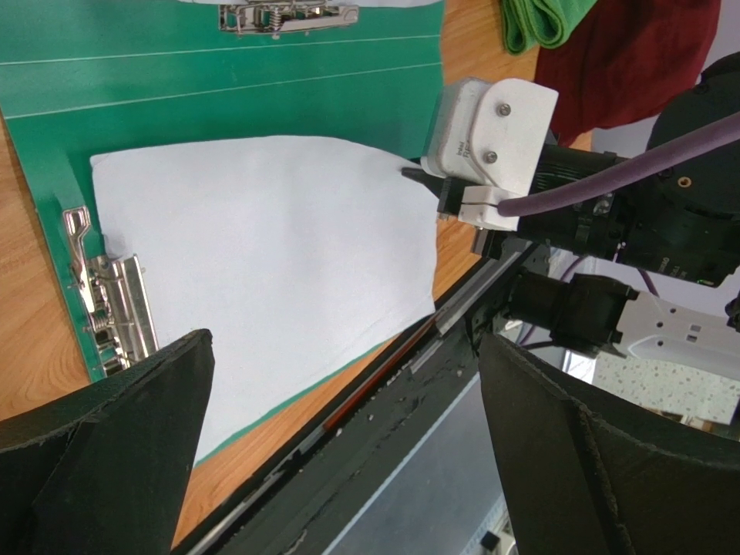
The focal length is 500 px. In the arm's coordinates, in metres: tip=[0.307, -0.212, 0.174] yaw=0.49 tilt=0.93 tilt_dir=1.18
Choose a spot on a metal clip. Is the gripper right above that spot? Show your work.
Metal clip: pixel (109, 284)
Where the gripper would land: (117, 242)
Error right in the image ≈ -0.007 m
Error up in the image ≈ -0.021 m
Image right, in the arm's axes = (cos(yaw), sin(yaw)) = (cos(0.49), sin(0.49)) = (0.882, 0.471)
Image up, in the arm's axes = (-sin(yaw), cos(yaw)) = (-0.471, 0.882)
Move = error right · image right + error up · image up = -0.007 · (0.882, 0.471) + (-0.021) · (-0.471, 0.882) = (0.004, -0.022) m
New position = tip + move = (0.307, -0.212) + (0.004, -0.022) = (0.311, -0.234) m
Length of the move = √(0.004² + (-0.022)²) = 0.022 m
Lined up (within 0.02 m)? 0.022 ≥ 0.02, so no
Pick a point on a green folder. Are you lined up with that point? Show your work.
Green folder: pixel (122, 75)
Where the gripper would land: (117, 242)
Error right in the image ≈ 0.012 m
Error up in the image ≈ 0.081 m
Image right, in the arm's axes = (cos(yaw), sin(yaw)) = (cos(0.49), sin(0.49)) = (0.882, 0.471)
Image up, in the arm's axes = (-sin(yaw), cos(yaw)) = (-0.471, 0.882)
Move = error right · image right + error up · image up = 0.012 · (0.882, 0.471) + 0.081 · (-0.471, 0.882) = (-0.028, 0.077) m
New position = tip + move = (0.307, -0.212) + (-0.028, 0.077) = (0.279, -0.135) m
Length of the move = √((-0.028)² + 0.077²) = 0.082 m
Lined up (within 0.02 m)? 0.082 ≥ 0.02, so no
